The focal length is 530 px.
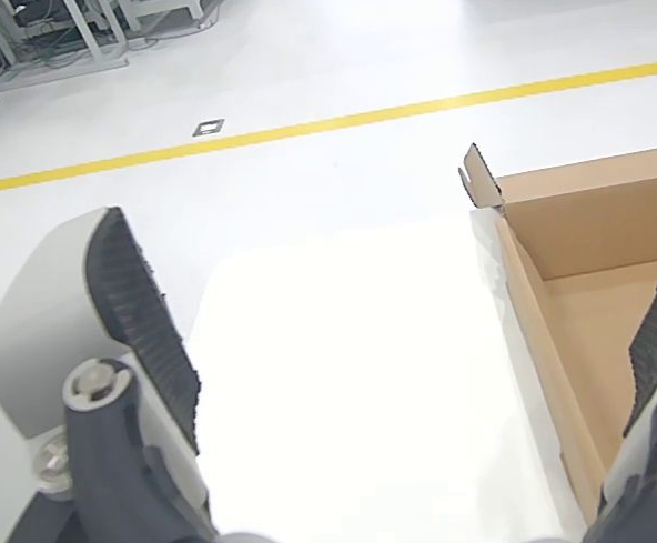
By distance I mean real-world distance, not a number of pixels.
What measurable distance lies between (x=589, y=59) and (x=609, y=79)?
20.1 cm

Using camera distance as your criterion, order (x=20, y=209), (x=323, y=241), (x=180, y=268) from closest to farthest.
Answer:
1. (x=323, y=241)
2. (x=180, y=268)
3. (x=20, y=209)

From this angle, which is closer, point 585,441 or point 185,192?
point 585,441

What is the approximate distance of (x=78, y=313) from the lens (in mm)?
89

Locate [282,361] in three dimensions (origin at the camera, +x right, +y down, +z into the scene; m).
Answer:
(-0.033, 0.066, 0.404)

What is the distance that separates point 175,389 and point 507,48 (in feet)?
8.168

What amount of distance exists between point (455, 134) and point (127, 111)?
67.82 inches

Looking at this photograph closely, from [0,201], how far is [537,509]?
8.334 ft

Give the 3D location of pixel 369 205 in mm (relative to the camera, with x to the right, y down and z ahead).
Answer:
(132, -211, 1701)

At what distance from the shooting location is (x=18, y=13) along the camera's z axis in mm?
3941

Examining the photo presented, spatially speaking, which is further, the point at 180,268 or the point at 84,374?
the point at 180,268

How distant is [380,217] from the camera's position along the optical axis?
5.415 ft

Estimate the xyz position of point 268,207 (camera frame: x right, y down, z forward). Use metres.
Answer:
(-0.201, -0.218, 1.820)

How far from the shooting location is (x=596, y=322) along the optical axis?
1.142ft

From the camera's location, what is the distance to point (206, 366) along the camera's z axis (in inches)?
16.55

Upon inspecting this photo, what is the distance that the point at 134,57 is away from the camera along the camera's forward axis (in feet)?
10.958

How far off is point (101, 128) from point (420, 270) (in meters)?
2.590

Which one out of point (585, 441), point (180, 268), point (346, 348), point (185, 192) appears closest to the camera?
point (585, 441)

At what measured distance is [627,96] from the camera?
1.749 m

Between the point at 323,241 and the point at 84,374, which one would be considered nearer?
the point at 84,374

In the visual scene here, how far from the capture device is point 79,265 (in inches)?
3.63

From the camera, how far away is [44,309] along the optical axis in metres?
0.090

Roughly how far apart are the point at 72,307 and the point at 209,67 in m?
3.079
